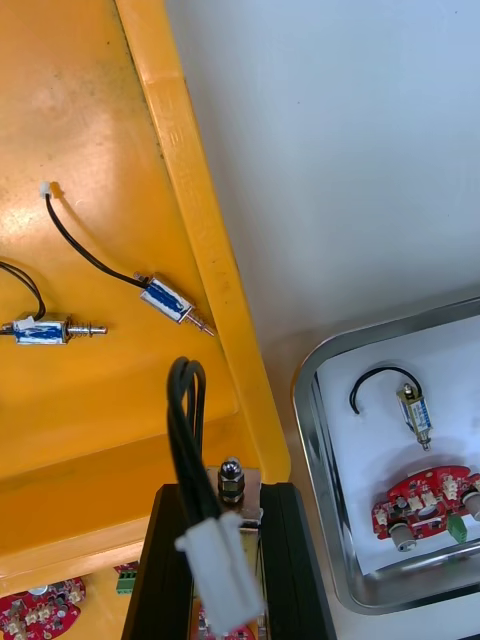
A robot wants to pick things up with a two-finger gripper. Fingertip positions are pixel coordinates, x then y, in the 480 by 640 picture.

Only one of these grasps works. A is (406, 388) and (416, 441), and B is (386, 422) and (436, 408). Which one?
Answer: B

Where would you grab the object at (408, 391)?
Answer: [[388, 423], [435, 405]]

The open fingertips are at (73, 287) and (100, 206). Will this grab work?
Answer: Yes

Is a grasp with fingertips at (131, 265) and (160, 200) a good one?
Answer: No

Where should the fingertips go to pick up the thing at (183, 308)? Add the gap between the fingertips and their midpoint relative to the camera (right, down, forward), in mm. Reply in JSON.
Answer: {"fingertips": [[97, 296], [128, 236]], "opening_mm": 41, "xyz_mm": [-69, -25, 231]}

